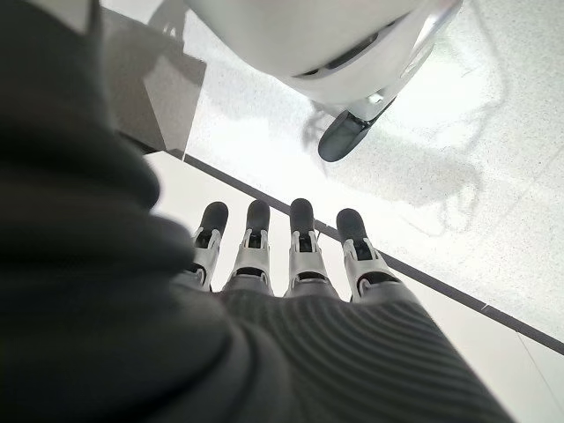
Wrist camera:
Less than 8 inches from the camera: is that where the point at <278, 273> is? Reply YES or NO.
NO
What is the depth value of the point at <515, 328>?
about 20.6 inches
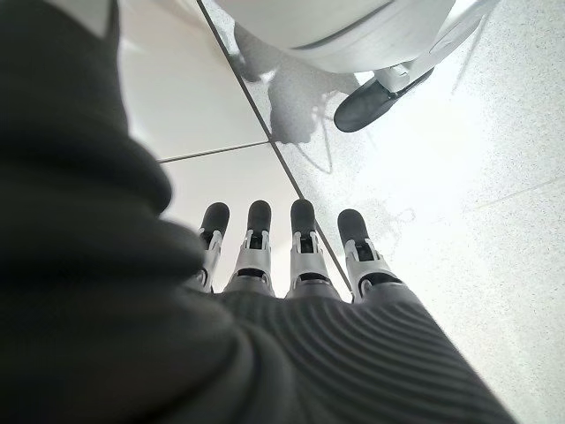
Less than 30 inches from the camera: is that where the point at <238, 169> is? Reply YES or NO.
YES
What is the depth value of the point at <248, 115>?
about 17.7 inches
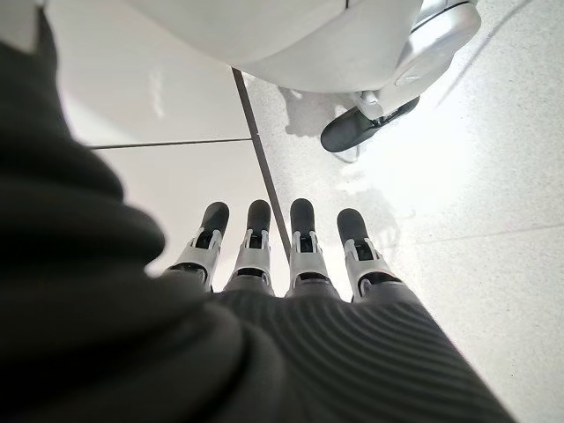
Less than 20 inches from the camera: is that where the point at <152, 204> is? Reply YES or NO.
YES
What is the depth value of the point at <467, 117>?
about 17.3 inches
